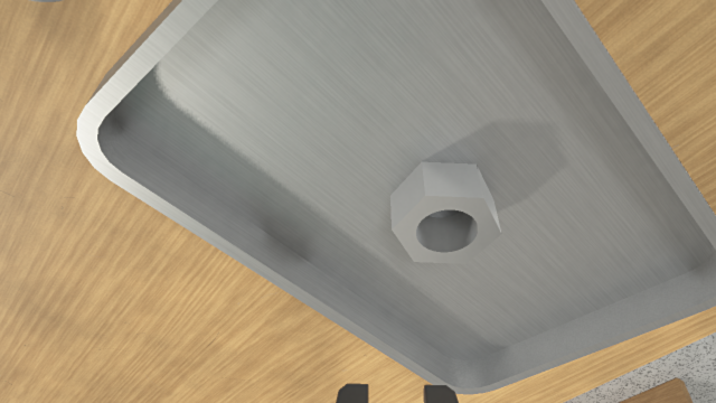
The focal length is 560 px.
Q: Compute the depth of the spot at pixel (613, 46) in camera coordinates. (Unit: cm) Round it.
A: 20
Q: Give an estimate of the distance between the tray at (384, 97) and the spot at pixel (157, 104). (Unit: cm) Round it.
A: 8
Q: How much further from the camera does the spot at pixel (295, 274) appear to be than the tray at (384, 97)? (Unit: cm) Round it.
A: 5
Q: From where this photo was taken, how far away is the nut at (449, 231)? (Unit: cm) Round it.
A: 24
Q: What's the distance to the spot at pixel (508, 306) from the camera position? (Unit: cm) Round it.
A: 29
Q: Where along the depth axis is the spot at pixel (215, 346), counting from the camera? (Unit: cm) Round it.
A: 33
